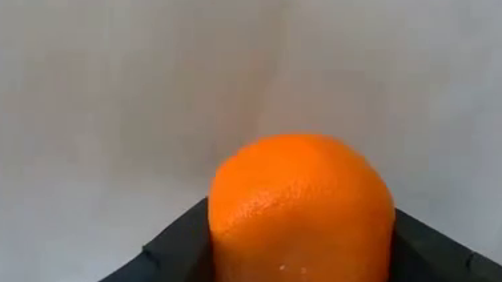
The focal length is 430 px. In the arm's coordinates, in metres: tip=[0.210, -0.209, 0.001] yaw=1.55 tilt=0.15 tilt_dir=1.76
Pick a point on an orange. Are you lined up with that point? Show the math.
Orange: at (301, 230)
Spot straight below the gripper: (301, 218)
Offset right in the picture ≈ -0.006 m
Offset up in the picture ≈ 0.012 m (measured parallel to the ground, though from here the point appears below the landing spot)
Picture right, in the arm's axes = (cos(yaw), sin(yaw)) = (cos(1.55), sin(1.55)) = (0.021, 1.000)
Picture up, in the arm's axes = (-sin(yaw), cos(yaw)) = (-1.000, 0.021)
Move = offset right × picture right + offset up × picture up = -0.006 × (0.021, 1.000) + 0.012 × (-1.000, 0.021) = (-0.012, -0.006) m
New position = tip + move = (0.210, -0.209) + (-0.012, -0.006) = (0.198, -0.215) m
Distance to move = √((-0.012)² + (-0.006)²) = 0.013 m
Lined up (within 0.02 m)? 0.013 < 0.02, so yes
